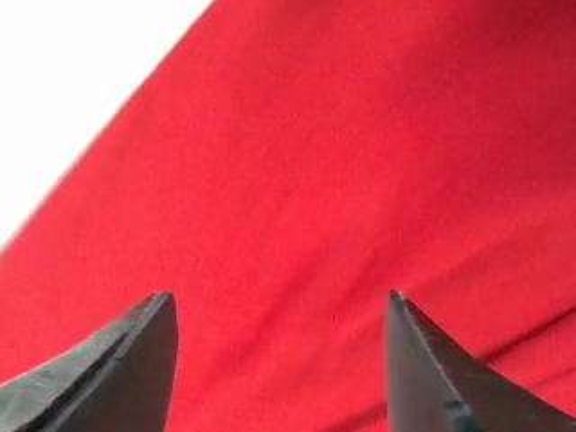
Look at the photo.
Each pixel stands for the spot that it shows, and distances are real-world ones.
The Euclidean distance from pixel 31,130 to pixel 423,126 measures 5.6 in.
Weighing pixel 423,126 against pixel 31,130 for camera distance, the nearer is pixel 423,126.
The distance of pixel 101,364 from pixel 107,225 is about 6.8 in.
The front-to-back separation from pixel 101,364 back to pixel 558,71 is 3.3 in.
